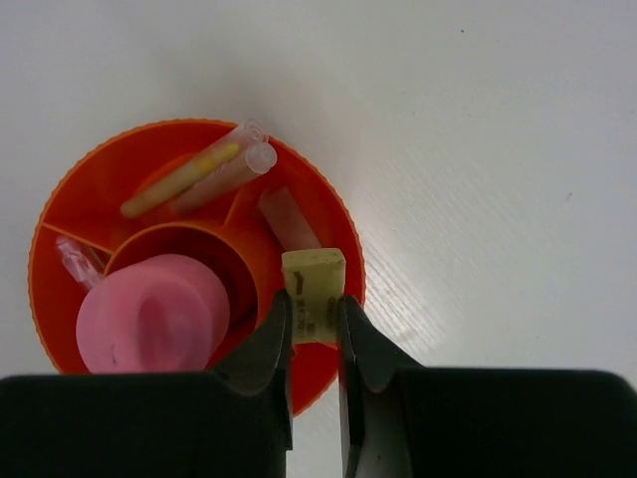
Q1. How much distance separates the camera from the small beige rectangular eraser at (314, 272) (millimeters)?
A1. 130

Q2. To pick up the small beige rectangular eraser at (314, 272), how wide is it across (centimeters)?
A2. 1.8

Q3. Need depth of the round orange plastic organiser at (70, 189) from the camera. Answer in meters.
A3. 0.172

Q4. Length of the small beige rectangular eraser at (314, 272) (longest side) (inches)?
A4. 1.3

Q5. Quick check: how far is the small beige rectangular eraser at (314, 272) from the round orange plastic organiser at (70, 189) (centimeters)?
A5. 12.1

